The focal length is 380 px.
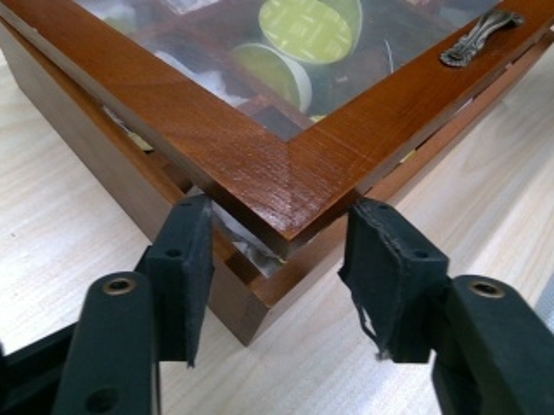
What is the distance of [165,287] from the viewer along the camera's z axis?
71 millimetres

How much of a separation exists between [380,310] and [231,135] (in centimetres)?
5.5

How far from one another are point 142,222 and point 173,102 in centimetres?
7.1

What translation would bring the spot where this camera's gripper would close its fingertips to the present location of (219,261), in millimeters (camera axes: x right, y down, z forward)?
(-20, 10, 5)

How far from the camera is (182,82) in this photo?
113 mm

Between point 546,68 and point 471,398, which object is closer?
point 471,398

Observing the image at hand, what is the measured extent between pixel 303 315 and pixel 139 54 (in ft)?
0.398

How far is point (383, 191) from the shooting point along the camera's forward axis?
13.0 cm

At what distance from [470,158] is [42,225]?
24.1 cm

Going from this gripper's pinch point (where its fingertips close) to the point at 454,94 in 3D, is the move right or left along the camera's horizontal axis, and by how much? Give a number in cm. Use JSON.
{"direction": "right", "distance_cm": 5.3}

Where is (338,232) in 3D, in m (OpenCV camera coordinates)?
(0.018, 0.007, 0.111)

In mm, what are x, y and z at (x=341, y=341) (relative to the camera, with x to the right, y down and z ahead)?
(27, 56, 160)

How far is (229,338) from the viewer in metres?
0.151

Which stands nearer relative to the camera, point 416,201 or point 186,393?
point 186,393

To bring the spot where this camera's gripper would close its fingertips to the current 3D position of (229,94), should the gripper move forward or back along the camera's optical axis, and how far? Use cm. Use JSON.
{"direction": "forward", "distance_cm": 4.3}

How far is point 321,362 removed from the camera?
0.504 feet

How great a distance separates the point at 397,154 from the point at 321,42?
125 millimetres

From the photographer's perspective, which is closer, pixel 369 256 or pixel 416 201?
pixel 369 256

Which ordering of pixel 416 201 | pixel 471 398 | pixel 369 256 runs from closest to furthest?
pixel 471 398 < pixel 369 256 < pixel 416 201

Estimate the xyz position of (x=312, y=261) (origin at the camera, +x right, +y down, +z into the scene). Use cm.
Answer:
(1.0, 1.5, 10.4)

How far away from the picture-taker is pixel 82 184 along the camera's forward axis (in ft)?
0.581

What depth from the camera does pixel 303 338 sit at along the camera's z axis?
0.517 feet

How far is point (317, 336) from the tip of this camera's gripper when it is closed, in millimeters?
67

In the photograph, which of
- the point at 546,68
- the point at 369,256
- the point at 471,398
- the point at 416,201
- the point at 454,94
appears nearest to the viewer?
the point at 471,398

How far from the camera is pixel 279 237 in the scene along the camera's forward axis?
83 millimetres

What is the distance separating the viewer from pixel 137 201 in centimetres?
14.8

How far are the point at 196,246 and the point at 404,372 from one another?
12.2 cm
